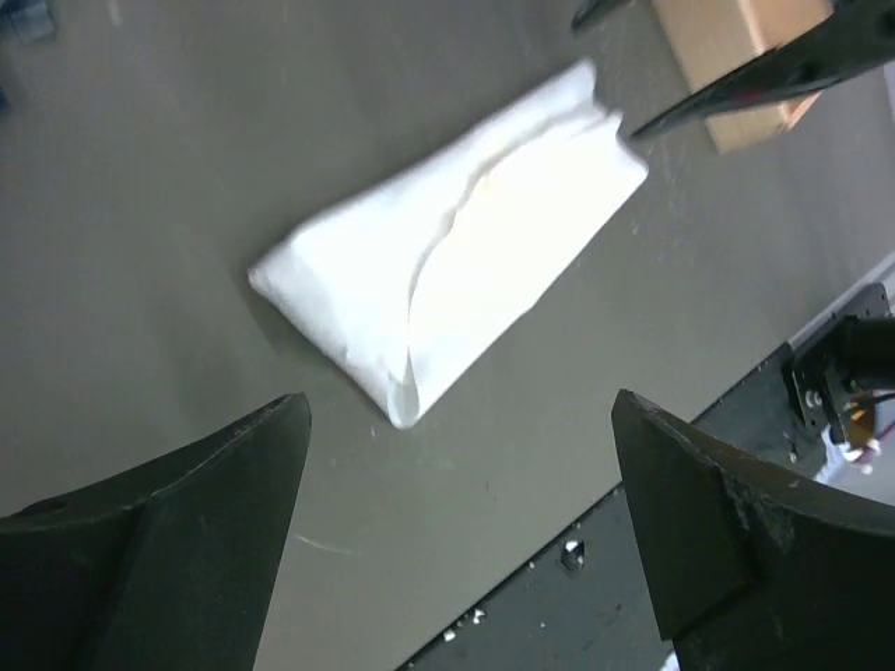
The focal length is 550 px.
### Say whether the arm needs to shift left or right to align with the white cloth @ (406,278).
Left

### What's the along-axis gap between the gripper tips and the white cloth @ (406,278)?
3.9 in

